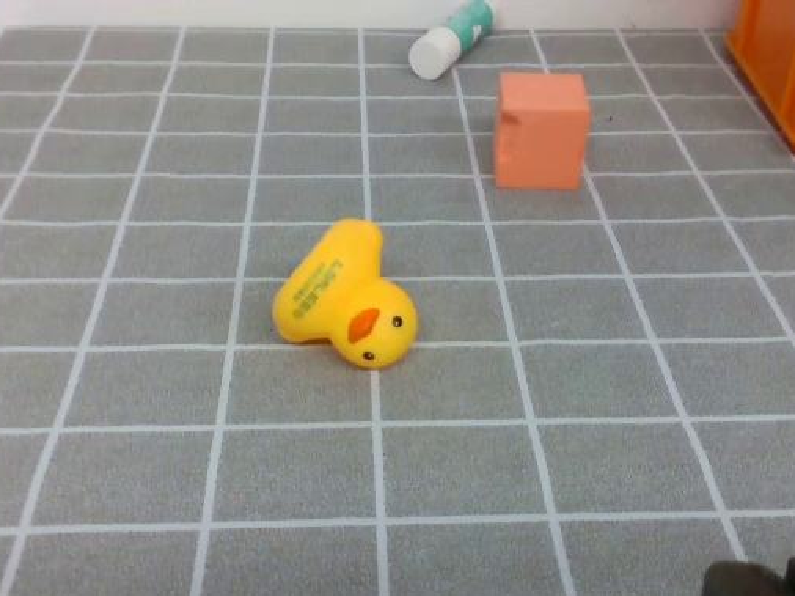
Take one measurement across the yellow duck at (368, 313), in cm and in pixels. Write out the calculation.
Physical span ≈ 4.5 cm
Edge pixels: (304, 260), (409, 347)
Span in the image = √((409 - 304)² + (347 - 260)²) = 136 px
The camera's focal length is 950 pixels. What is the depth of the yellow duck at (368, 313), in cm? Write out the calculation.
Depth = focal length × physical span / span in the image = 950 × 4.5 / 136 = 31.4 cm
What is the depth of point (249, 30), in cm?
53.7
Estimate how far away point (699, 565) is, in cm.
26.1
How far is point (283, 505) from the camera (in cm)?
27.5
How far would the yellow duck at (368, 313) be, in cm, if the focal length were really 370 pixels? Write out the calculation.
Depth = focal length × physical span / span in the image = 370 × 4.5 / 136 = 12.2 cm
